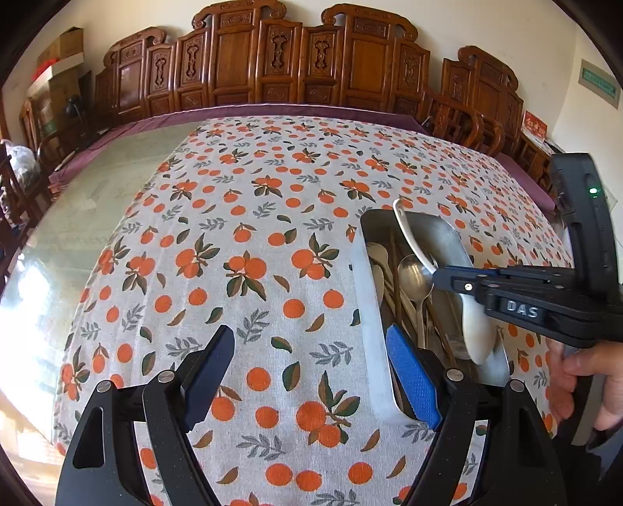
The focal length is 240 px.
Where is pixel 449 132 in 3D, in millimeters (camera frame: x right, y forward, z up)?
(611, 810, 585)

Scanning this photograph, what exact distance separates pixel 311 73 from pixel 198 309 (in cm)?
125.7

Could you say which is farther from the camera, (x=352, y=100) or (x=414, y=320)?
(x=352, y=100)

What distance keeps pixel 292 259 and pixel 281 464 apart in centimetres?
20.6

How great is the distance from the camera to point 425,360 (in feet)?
0.27

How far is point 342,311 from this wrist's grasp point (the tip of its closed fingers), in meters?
0.11

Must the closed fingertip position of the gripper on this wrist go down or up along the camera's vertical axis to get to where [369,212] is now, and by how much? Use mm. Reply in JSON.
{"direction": "up", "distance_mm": 90}

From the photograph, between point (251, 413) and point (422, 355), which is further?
point (251, 413)

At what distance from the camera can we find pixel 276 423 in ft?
0.53

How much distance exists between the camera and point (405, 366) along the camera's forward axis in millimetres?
94

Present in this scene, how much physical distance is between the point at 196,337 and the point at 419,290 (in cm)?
22.5

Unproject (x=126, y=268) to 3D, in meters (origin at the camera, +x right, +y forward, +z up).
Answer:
(-0.233, 0.237, -0.004)

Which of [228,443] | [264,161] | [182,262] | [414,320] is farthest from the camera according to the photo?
[264,161]

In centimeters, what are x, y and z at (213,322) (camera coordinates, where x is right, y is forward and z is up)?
(-9.4, 21.2, -5.6)

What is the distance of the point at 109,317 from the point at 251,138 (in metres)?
0.44

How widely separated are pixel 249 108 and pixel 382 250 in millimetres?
1081

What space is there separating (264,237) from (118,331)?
0.677 ft

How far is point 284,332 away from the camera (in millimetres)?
213

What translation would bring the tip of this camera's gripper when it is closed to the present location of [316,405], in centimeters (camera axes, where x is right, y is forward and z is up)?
(0.5, 4.3, -8.2)

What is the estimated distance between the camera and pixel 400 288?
0.771ft

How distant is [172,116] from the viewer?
93.2cm

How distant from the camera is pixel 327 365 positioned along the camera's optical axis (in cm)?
19.7

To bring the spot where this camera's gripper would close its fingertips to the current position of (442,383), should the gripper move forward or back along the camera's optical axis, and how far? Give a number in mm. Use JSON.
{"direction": "back", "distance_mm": 61}

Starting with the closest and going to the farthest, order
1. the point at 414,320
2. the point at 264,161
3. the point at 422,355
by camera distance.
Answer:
1. the point at 422,355
2. the point at 414,320
3. the point at 264,161

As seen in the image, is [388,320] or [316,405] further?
[388,320]

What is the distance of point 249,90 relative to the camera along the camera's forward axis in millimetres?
981

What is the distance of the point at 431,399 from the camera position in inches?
2.64
